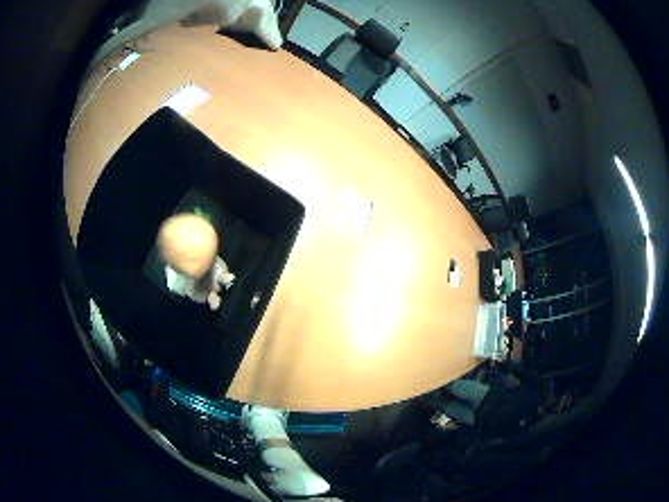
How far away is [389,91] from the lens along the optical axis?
1585 millimetres

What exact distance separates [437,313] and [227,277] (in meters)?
0.88

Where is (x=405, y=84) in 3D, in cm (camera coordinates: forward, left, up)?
(140.8, -89.0, 216.3)

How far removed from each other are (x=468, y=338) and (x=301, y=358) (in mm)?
1132

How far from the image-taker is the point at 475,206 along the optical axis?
92.36 inches

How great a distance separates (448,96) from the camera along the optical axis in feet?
4.29

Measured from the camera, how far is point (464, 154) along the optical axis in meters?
1.80

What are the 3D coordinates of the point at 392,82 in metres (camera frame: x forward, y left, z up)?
(1.454, -0.711, 2.223)

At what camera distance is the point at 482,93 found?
101.4 cm

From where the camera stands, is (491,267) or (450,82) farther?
(450,82)

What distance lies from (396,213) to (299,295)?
523 mm

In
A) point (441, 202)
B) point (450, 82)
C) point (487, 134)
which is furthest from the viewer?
point (487, 134)

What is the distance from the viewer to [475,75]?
85.5 cm

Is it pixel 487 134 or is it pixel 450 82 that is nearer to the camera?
pixel 450 82

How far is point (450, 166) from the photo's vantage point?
191.3 centimetres

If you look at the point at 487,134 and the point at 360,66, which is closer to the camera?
the point at 360,66

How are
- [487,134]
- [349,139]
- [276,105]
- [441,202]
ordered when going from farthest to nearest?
[487,134], [441,202], [349,139], [276,105]

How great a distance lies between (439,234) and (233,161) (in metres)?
1.01

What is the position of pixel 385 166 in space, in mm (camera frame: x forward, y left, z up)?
(727, -243, 407)

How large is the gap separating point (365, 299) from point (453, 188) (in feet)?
9.62

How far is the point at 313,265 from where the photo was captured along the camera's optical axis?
0.51 metres

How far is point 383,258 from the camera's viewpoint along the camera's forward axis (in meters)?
0.64

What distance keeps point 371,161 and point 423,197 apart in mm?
395
